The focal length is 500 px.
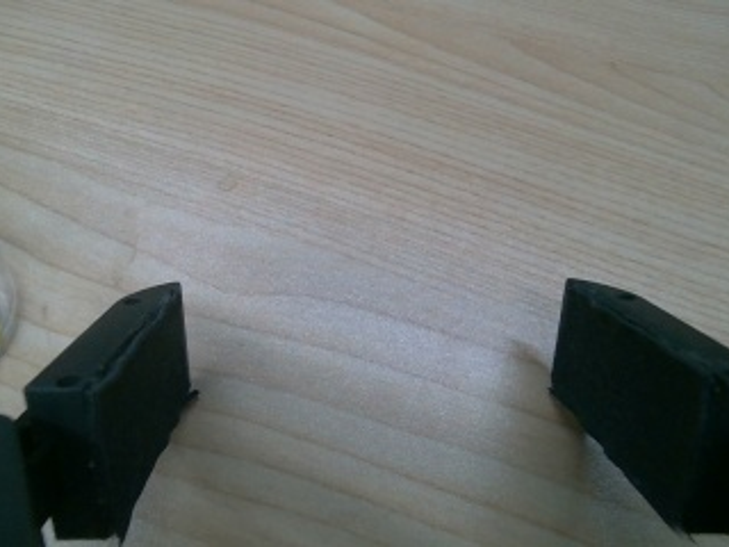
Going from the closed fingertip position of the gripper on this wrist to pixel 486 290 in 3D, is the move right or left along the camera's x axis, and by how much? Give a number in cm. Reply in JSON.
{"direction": "right", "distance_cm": 2.8}

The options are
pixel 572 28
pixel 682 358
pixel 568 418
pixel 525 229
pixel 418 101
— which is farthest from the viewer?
pixel 572 28

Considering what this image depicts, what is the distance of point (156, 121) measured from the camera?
139 millimetres

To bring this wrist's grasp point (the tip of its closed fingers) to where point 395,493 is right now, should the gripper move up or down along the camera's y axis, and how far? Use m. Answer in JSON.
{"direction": "down", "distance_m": 0.036}

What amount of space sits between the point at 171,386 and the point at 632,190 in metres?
0.124

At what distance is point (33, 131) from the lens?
0.134m

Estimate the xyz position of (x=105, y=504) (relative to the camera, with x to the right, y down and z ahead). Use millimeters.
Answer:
(-33, 29, 60)

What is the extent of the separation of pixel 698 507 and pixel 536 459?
3.7cm

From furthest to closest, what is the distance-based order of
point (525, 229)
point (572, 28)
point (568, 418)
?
point (572, 28) → point (525, 229) → point (568, 418)

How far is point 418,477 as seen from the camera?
0.321 feet

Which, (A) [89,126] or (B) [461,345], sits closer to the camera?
(B) [461,345]

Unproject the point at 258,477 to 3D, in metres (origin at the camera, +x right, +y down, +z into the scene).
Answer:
(-0.021, 0.040, 0.095)

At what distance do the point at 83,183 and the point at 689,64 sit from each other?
185 mm

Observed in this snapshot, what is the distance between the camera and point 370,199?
130mm

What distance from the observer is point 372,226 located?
126mm

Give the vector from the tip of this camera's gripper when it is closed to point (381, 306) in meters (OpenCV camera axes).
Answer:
(0.004, 0.001, 0.002)

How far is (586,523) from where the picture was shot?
0.316ft

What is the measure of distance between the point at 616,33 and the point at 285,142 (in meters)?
0.117

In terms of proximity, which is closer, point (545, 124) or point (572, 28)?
point (545, 124)

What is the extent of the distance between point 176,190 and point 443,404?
0.085 meters

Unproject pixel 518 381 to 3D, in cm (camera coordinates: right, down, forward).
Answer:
(3.3, 2.3, 10.9)

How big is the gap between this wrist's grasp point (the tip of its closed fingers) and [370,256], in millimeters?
14

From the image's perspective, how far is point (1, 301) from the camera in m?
0.108

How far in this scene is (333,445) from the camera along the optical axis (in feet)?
0.326

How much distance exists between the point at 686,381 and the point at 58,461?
7.9 centimetres

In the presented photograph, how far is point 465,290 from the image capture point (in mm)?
119

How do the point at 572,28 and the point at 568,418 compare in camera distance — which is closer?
the point at 568,418
